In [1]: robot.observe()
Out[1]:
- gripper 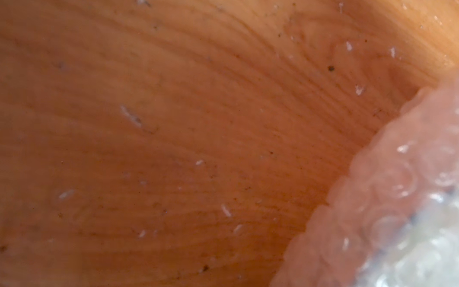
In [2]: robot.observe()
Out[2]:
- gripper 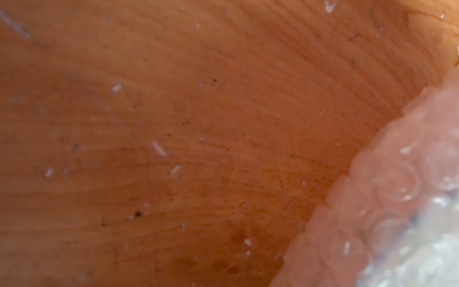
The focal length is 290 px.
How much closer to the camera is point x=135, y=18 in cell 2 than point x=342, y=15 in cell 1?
2.4 cm

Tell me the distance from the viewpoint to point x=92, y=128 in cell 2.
about 9.0 cm

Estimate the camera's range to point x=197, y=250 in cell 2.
about 9.9 cm

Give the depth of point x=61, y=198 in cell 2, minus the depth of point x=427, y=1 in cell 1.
-4.1 cm

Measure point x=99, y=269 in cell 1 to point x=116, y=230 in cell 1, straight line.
about 1.1 cm

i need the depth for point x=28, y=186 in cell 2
about 8.7 cm

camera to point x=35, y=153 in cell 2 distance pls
about 8.7 cm

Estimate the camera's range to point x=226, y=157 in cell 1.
about 10.1 cm

